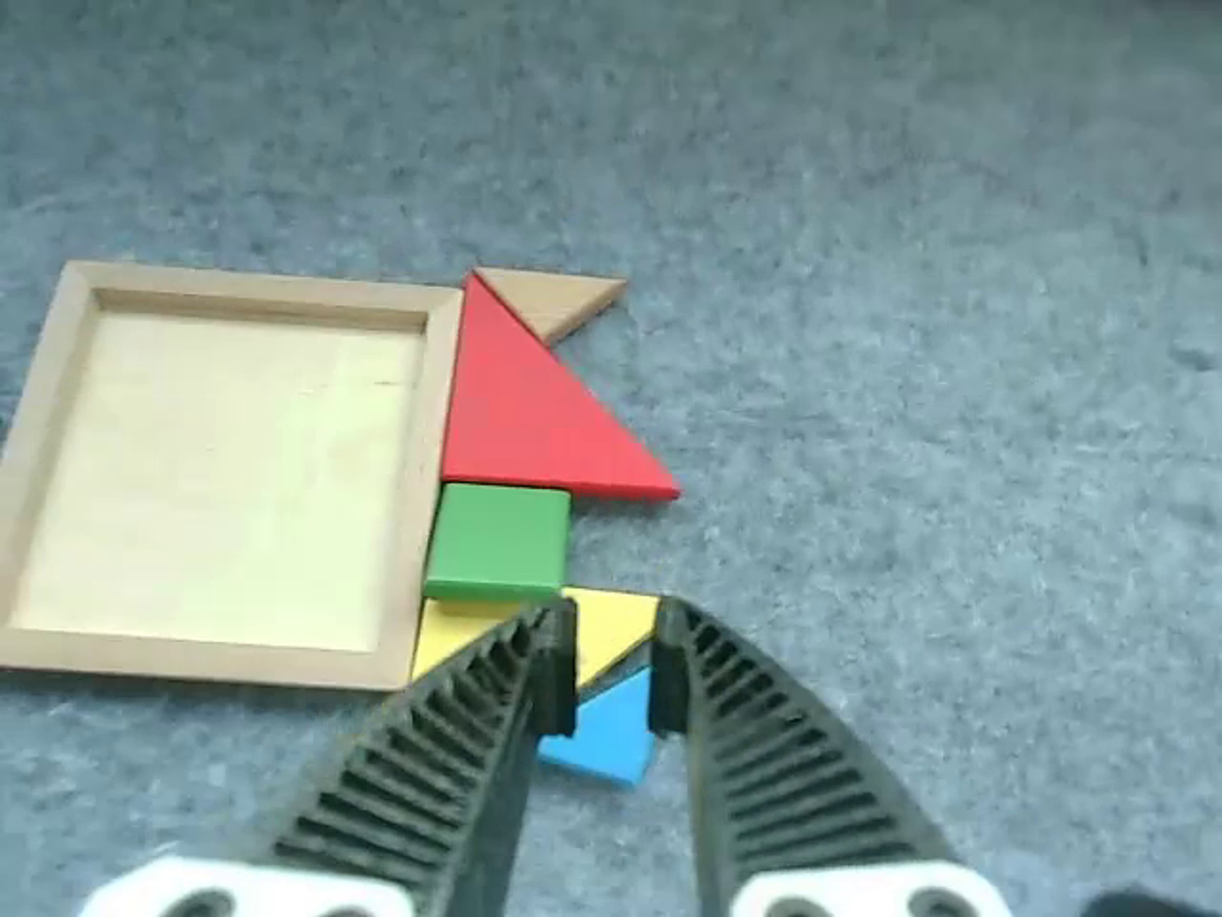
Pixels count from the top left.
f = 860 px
The green square at (499, 535) is approximately 34 mm in width.
In the comparison between the yellow triangle at (613, 619) and the tan triangle at (554, 304), the closer to the camera is the yellow triangle.
A straight line from the square wooden tray at (222, 463) to the yellow triangle at (613, 619) would be 118 mm long.
The red triangle at (527, 428) lies at roughly 241 mm from the camera.
